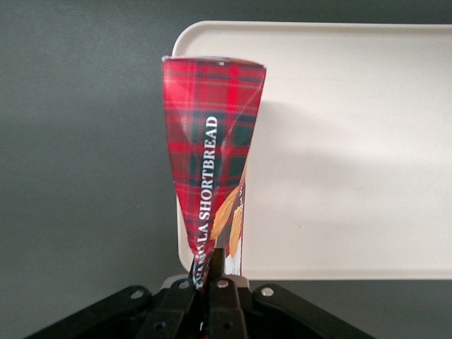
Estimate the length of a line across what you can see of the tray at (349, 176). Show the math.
Actual size ≈ 27.3 cm
Edges: (312, 23), (312, 278)
Size in pixels = 278 − 23 = 255 px
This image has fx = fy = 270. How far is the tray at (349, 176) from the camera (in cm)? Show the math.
Depth = focal length × actual size ÷ size in pixels = 270 × 27.3 ÷ 255 = 28.9 cm
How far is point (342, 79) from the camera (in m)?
0.27
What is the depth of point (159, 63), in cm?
26.5
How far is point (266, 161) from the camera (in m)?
0.29
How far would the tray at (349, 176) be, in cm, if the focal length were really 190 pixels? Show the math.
Depth = focal length × actual size ÷ size in pixels = 190 × 27.3 ÷ 255 = 20.3 cm
